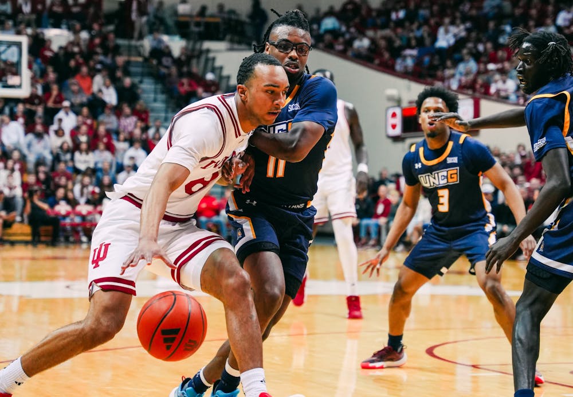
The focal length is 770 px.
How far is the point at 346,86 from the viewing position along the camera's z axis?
80.7 ft

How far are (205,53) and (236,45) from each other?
1249mm

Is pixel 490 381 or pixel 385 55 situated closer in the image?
pixel 490 381

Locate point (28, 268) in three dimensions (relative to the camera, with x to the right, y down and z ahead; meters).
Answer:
(-4.16, 1.12, 12.37)

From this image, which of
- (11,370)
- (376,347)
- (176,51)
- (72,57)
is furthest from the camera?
(176,51)

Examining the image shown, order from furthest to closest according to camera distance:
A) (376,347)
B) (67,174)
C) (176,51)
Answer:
(176,51) > (67,174) > (376,347)

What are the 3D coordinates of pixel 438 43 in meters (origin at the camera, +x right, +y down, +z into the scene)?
(4.72, -4.81, 23.81)

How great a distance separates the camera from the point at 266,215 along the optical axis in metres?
4.64

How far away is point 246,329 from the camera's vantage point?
149 inches

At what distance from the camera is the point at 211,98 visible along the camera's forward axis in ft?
13.9

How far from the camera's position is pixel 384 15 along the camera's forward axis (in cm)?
2695

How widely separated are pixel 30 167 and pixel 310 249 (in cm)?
724

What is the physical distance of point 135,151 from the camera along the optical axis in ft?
63.2

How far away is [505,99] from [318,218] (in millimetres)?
12358

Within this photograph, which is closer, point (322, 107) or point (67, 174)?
point (322, 107)

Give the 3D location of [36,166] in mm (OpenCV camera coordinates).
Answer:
(-5982, -776, 18391)

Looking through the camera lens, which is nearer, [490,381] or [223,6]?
[490,381]

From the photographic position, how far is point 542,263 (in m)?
3.97

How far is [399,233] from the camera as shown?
6.03 m

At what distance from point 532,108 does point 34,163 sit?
1661 centimetres

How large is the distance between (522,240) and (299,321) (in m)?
4.19

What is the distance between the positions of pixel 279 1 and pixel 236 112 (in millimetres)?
24878

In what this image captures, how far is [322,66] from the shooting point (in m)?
25.0
